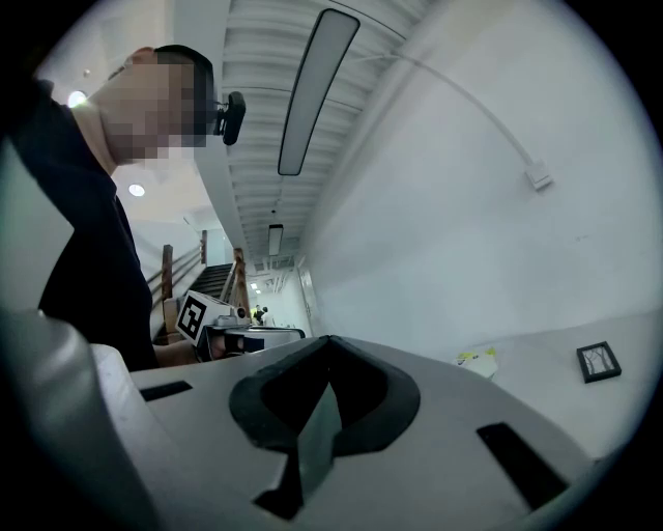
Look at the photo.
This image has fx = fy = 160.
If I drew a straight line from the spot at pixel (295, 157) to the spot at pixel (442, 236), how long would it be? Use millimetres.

1169 mm

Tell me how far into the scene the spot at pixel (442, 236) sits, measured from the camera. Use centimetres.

72.5 cm

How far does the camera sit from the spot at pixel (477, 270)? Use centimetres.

57.6 cm

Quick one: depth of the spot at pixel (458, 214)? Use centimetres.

62.4 cm

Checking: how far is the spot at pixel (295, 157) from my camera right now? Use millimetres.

1074 mm

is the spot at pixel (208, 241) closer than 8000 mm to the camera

yes

